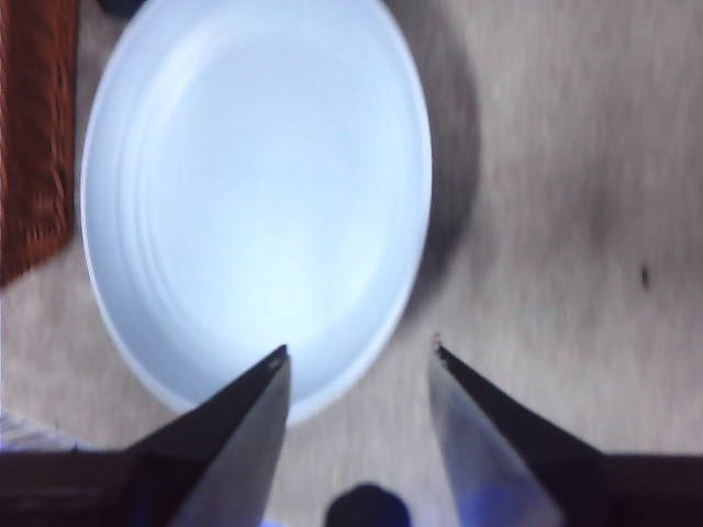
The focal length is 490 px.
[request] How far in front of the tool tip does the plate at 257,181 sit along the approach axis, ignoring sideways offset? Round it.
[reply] That'd be 13 cm.
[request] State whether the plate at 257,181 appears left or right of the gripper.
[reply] Left for the plate at 257,181.
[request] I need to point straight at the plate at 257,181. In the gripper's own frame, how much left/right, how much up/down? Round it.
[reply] It's 5 cm left and 2 cm up.
